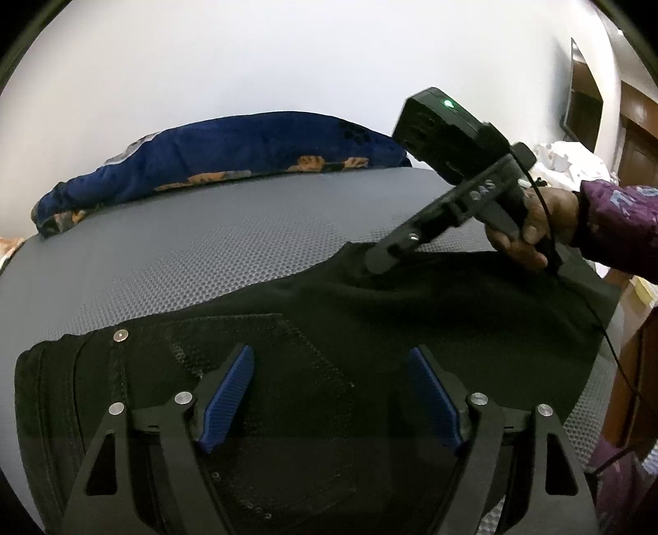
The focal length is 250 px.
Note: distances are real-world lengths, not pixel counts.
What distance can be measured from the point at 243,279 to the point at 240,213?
0.454 ft

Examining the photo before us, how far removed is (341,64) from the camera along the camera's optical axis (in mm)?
410

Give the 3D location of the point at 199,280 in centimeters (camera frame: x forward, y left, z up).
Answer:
(21.0, 11.9, -0.2)

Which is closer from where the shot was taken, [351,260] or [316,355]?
[316,355]

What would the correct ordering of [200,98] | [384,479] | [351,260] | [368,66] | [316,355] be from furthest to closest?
1. [368,66]
2. [200,98]
3. [351,260]
4. [316,355]
5. [384,479]

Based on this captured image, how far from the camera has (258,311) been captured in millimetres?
152

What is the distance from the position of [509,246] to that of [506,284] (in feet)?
0.15

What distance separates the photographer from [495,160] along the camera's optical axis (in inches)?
5.80

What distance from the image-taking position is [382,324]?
0.17 meters

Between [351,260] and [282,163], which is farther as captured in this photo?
[282,163]

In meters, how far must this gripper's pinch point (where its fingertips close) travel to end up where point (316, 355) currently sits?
0.02

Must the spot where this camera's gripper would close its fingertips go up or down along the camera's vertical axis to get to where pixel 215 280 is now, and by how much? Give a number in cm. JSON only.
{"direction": "up", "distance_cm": 3.3}

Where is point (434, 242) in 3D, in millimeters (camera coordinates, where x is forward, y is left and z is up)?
(291, -128, 44)

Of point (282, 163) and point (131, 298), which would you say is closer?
point (131, 298)

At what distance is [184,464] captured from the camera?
0.145 feet

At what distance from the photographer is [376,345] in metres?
0.16

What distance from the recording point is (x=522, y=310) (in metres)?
0.19

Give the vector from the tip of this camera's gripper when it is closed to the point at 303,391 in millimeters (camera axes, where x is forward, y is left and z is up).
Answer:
(-5, 14, -25)

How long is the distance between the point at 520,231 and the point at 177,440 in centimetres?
26.6

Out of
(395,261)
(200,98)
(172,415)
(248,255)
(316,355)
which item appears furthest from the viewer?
(200,98)

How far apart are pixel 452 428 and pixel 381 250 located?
123mm

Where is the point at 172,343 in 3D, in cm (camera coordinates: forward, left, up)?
(11.9, 8.8, -3.6)

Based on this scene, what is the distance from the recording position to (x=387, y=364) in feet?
0.49

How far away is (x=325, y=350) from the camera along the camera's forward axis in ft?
0.48

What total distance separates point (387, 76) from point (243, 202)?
1.544ft

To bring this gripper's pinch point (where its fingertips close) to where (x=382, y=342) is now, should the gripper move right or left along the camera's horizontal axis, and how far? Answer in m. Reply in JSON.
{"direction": "right", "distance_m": 0.035}

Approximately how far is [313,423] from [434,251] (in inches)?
9.05
